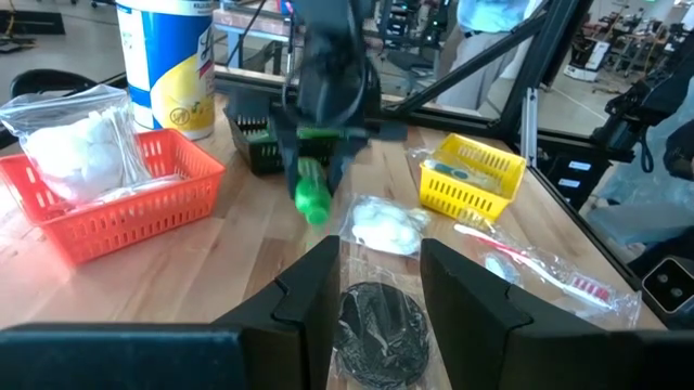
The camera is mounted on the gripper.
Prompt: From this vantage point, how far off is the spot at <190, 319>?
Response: 26.2 cm from the camera.

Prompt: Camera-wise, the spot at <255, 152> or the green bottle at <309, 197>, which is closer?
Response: The green bottle at <309, 197> is the nearer one.

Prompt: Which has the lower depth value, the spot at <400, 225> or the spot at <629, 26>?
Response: The spot at <400, 225> is in front.

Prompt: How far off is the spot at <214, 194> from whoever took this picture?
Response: Looks like 35.0 cm.

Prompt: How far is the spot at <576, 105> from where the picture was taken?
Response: It's about 366.0 cm away.

